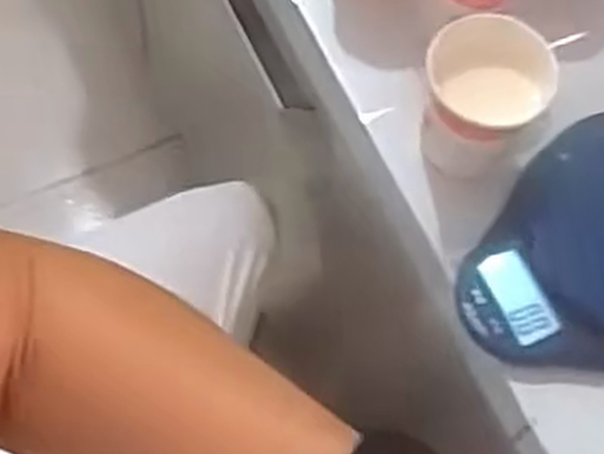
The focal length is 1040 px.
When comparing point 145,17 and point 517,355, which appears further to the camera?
point 145,17

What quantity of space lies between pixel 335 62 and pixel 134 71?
115.8cm

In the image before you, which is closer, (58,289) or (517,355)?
(58,289)

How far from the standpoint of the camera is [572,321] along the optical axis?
0.57 metres

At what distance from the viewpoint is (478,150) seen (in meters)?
0.60

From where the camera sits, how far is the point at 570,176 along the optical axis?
0.59 m

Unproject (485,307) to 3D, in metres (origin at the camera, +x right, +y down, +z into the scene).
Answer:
(0.099, 0.043, 0.570)

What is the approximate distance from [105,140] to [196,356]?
1.42 meters

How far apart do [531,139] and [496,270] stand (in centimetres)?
8.8

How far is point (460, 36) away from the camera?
1.902 feet

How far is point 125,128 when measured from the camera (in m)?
1.77

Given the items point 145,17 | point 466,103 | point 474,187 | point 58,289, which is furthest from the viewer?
point 145,17

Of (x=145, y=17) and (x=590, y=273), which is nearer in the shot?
(x=590, y=273)

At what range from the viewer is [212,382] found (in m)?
0.39

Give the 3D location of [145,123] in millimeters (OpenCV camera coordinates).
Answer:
(-266, -175, 1762)

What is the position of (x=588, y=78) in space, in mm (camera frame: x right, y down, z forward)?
(182, -94, 662)

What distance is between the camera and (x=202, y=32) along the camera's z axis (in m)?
1.70

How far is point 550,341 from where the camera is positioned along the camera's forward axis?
0.56 m

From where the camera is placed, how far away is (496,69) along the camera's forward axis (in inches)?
22.19

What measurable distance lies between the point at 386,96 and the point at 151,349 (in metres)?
0.29

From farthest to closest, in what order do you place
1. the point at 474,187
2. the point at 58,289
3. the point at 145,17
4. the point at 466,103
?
the point at 145,17 → the point at 474,187 → the point at 466,103 → the point at 58,289

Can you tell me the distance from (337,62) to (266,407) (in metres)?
0.32

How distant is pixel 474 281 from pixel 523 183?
6.7 cm
